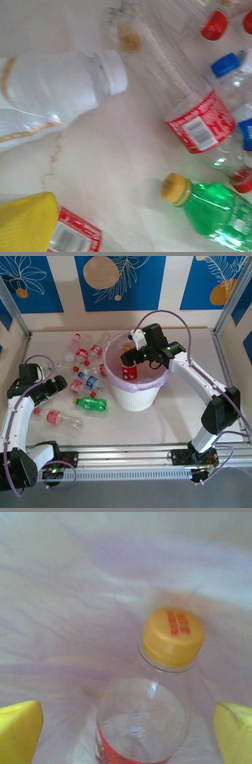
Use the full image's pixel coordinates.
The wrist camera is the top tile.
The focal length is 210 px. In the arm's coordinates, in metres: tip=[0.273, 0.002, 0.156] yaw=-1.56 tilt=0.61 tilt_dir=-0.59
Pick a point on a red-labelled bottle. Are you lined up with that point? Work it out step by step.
Red-labelled bottle: at (72, 237)
Spot straight below the gripper: (112, 163)
Offset right in the picture ≈ -0.040 m
Offset up in the picture ≈ -0.051 m
Picture right, in the arm's axes = (cos(yaw), sin(yaw)) = (cos(-1.56), sin(-1.56)) = (0.011, -1.000)
Picture up, in the arm's axes = (-sin(yaw), cos(yaw)) = (1.000, 0.011)
Move = offset right × picture right + offset up × picture up = -0.040 × (0.011, -1.000) + (-0.051) × (1.000, 0.011) = (-0.051, 0.039) m
New position = tip + move = (0.273, 0.002) + (-0.051, 0.039) = (0.222, 0.041) m
Distance to move = √((-0.051)² + 0.039²) = 0.064 m
Lined up (within 0.02 m)? 0.064 ≥ 0.02, so no
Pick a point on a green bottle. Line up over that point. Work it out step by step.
Green bottle: at (222, 212)
Spot straight below the gripper: (112, 163)
Offset right in the picture ≈ 0.101 m
Offset up in the picture ≈ -0.049 m
Picture right, in the arm's axes = (cos(yaw), sin(yaw)) = (cos(-1.56), sin(-1.56)) = (0.011, -1.000)
Picture up, in the arm's axes = (-sin(yaw), cos(yaw)) = (1.000, 0.011)
Move = offset right × picture right + offset up × picture up = 0.101 × (0.011, -1.000) + (-0.049) × (1.000, 0.011) = (-0.048, -0.102) m
New position = tip + move = (0.273, 0.002) + (-0.048, -0.102) = (0.225, -0.100) m
Distance to move = √((-0.048)² + (-0.102)²) = 0.113 m
Lined up already (within 0.02 m)? 0.113 ≥ 0.02, so no
